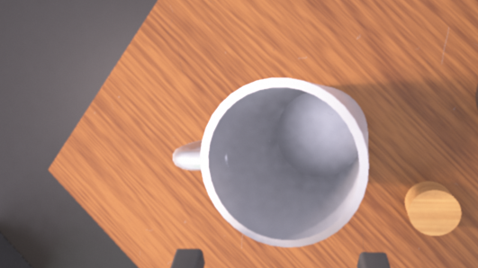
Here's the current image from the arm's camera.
Does point (156,80) sit on the left-hand side of the gripper in this picture? Return a boolean. -> true
Is it the cylinder or point (441,250) that's closer to the gripper fingers? Tell me briefly. -> It's the cylinder that's closer.
I'm aiming for point (400,158): left or right from here? Tell me briefly. -> Right for point (400,158).
The mug: nearer than 20 centimeters to the end effector's fingertips? Return a boolean. -> true
